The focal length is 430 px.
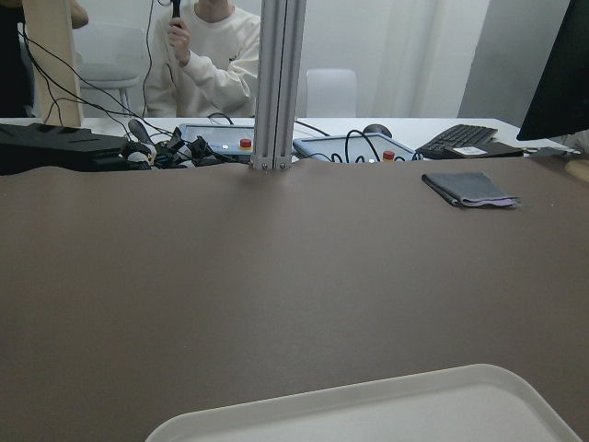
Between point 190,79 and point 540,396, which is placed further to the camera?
point 190,79

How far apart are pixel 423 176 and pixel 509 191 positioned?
0.508 feet

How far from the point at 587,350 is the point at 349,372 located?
0.245 m

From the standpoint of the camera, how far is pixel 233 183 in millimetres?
682

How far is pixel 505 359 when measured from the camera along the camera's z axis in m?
0.393

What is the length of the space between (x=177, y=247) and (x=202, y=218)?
0.250 feet

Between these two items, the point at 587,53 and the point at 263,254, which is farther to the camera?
the point at 587,53

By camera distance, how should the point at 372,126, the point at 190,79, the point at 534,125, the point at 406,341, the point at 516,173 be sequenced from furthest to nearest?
the point at 190,79, the point at 372,126, the point at 534,125, the point at 516,173, the point at 406,341

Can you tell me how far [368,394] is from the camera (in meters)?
0.336

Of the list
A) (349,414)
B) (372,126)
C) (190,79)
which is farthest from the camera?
(190,79)

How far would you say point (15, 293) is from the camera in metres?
0.409

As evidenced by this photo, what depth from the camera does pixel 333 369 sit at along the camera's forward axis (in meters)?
0.363

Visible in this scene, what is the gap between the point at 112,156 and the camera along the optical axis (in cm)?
70.9

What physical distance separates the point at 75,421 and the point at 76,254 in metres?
0.222

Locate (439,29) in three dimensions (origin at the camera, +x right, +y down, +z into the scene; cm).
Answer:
(83.1, -111.4, 245.8)

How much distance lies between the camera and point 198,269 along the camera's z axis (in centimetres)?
47.2

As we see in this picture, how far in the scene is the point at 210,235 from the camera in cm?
53.7

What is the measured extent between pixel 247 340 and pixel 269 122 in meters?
0.416

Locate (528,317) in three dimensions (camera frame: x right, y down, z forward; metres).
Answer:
(0.248, 0.099, 0.453)

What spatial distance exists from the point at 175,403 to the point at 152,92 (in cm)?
154.4

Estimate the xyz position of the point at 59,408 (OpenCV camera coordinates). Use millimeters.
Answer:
(-170, 133, 307)

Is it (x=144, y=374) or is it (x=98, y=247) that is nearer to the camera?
(x=144, y=374)

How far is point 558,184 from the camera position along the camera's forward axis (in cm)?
83.1
